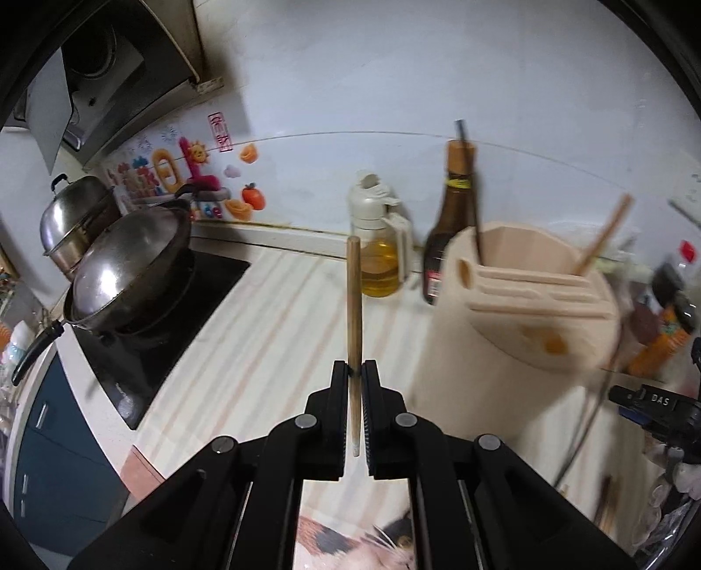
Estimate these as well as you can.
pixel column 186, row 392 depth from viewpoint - 32.2 cm
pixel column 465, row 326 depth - 14.0 cm
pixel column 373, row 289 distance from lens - 38.8 cm
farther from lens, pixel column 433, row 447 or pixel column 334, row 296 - pixel column 334, row 296
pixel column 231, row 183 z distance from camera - 43.4 cm
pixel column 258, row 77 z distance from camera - 25.8 cm
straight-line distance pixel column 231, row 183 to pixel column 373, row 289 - 33.2 cm
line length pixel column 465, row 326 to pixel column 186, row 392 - 37.9 cm
